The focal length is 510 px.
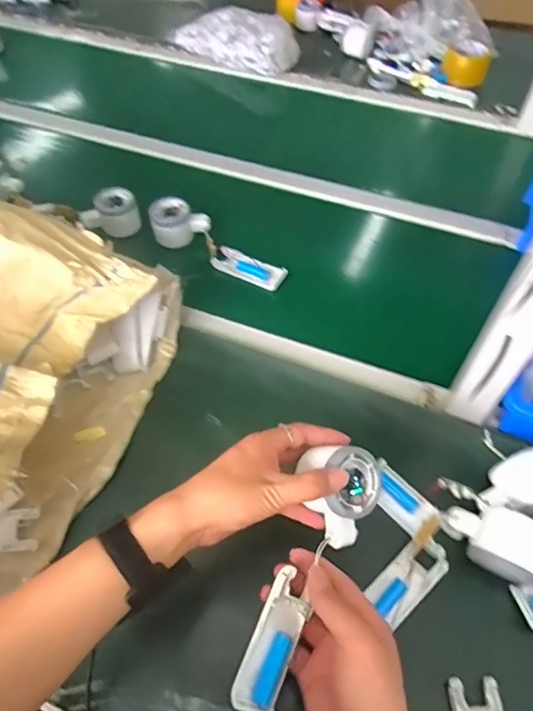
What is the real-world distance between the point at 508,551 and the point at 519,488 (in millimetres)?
68

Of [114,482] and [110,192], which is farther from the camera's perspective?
[110,192]

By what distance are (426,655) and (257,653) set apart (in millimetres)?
189

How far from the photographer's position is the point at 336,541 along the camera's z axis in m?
0.428

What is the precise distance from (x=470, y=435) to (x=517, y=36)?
4.397 ft

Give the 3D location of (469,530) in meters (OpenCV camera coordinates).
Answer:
(0.192, 0.166, 0.483)

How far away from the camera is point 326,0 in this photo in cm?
130.7

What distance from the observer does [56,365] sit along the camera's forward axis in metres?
0.524

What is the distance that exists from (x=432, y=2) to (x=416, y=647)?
132.4 cm

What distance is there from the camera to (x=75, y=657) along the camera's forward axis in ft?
1.151

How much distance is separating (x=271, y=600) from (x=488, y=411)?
31.8 cm

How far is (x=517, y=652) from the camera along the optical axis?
0.458 metres

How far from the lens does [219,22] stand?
3.895 feet

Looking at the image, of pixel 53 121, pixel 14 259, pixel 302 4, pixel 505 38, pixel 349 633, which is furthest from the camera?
pixel 505 38

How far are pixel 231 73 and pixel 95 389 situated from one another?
2.914 feet

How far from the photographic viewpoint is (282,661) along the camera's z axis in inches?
15.39

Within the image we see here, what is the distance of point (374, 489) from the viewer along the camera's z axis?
0.433 m

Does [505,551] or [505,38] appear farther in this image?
[505,38]

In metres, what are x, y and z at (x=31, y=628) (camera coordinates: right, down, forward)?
(-0.153, 0.178, 0.331)

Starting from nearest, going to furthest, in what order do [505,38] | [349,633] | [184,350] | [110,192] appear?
1. [349,633]
2. [184,350]
3. [110,192]
4. [505,38]

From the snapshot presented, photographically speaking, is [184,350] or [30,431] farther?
[184,350]

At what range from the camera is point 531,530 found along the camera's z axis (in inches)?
18.70

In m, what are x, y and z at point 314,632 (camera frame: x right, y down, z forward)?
(0.040, 0.226, 0.415)
